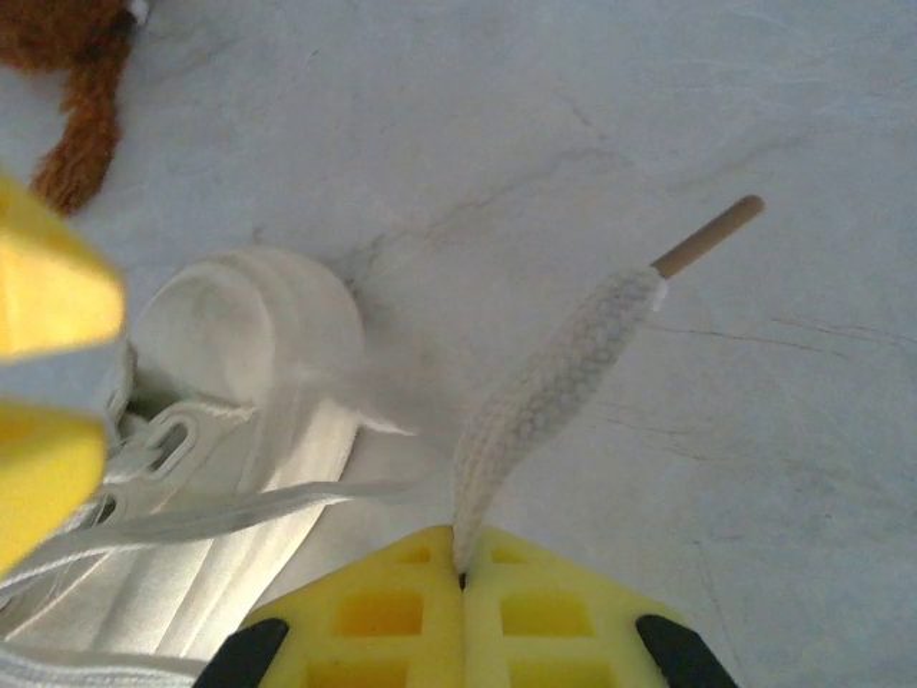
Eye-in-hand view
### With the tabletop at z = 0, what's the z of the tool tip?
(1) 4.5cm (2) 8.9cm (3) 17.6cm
2

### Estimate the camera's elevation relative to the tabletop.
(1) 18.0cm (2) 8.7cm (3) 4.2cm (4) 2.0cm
1

